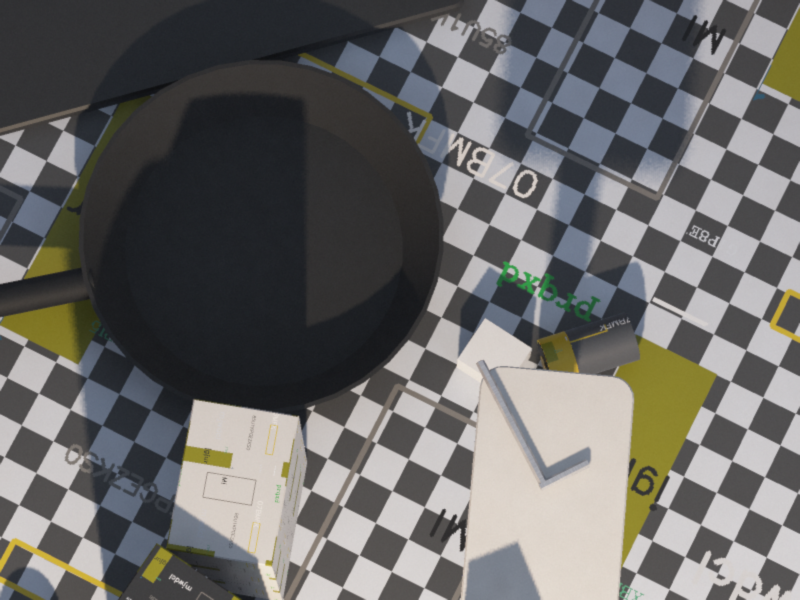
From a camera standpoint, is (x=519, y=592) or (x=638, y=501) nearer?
(x=519, y=592)

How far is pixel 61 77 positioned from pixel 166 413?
0.789ft

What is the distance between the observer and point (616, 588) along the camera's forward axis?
5.690ft

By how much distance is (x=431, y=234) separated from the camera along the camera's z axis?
6.570 ft

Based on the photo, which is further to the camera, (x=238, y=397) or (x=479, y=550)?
(x=238, y=397)

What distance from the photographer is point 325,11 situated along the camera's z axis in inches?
81.22

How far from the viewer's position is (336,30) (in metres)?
2.060

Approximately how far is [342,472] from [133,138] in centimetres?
26.2

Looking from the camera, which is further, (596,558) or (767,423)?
(767,423)

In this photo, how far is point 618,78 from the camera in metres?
2.065

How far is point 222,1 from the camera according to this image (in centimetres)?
206.5

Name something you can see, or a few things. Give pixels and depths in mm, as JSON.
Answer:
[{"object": "pan", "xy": [255, 237], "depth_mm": 2036}, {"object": "box", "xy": [239, 497], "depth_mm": 1834}]

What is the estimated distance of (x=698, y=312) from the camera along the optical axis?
6.654ft

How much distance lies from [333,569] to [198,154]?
0.296 m

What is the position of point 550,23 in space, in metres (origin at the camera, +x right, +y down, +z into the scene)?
(0.103, -0.189, 2.074)

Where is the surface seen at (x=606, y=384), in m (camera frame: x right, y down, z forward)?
(0.120, 0.049, 1.761)

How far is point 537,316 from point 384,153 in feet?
0.490

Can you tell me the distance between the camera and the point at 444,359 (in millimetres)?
2021
